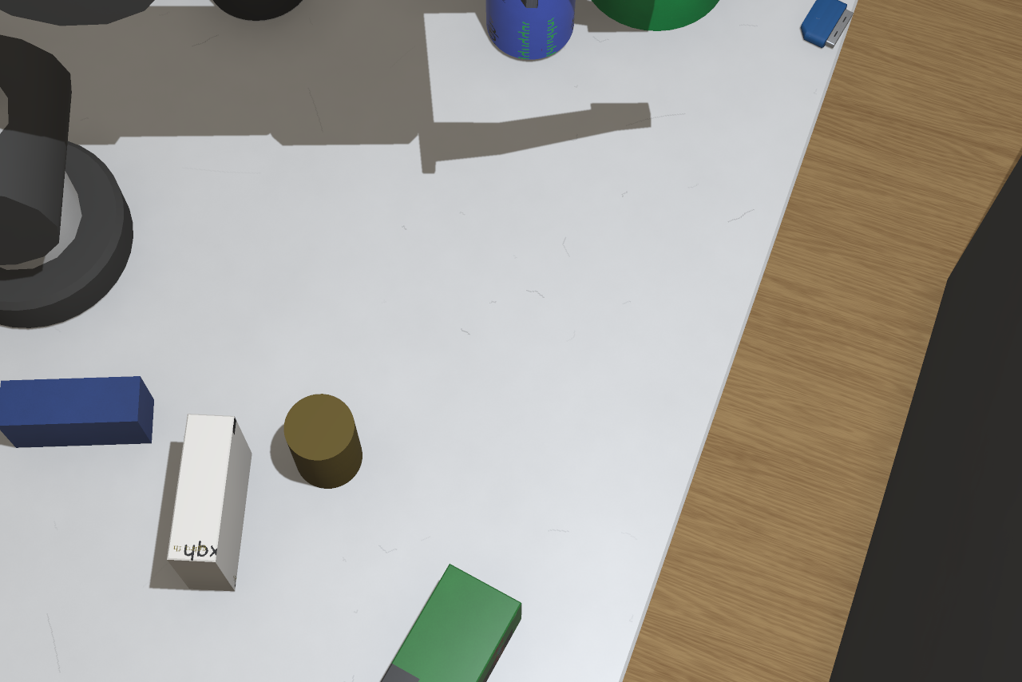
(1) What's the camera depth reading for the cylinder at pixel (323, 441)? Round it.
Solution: 91 cm
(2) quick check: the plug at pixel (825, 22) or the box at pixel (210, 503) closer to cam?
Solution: the box
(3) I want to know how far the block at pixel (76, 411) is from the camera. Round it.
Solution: 93 cm
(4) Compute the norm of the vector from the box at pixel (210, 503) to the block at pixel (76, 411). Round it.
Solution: 11 cm
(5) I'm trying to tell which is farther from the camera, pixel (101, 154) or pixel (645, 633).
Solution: pixel (645, 633)
